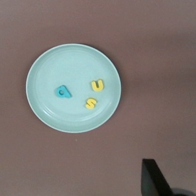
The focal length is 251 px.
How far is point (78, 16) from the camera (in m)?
0.50
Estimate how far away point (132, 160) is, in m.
0.60
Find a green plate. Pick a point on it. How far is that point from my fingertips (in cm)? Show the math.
Where the fingertips would meet: at (70, 164), depth ≈ 16.4 cm
Green plate: at (66, 115), depth ≈ 56.0 cm
Forward = object depth - fingertip depth = 56.0 - 16.4 = 39.6 cm
Right of the fingertips ≈ -3.4 cm
Down from the fingertips ≈ 3.4 cm
Distance = √(forward² + right² + down²) = √(39.6² + (-3.4)² + 3.4²) = 39.9 cm
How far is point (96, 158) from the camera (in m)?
0.60
